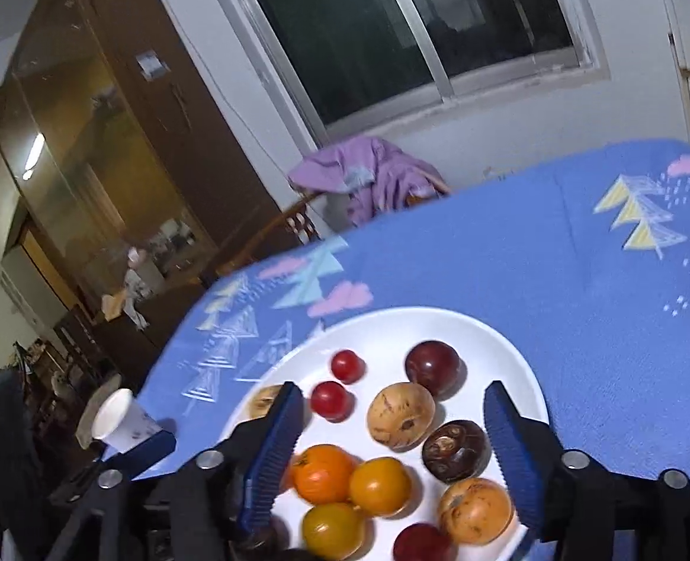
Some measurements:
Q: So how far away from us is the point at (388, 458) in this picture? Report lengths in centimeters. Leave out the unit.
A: 19.4
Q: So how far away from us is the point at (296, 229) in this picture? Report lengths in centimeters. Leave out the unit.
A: 120.8
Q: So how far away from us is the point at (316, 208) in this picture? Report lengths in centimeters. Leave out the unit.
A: 142.0
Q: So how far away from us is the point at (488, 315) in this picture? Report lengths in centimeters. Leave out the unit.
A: 29.3
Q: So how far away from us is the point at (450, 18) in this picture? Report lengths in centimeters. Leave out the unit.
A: 99.8
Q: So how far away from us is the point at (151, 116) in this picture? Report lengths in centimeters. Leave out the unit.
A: 99.3
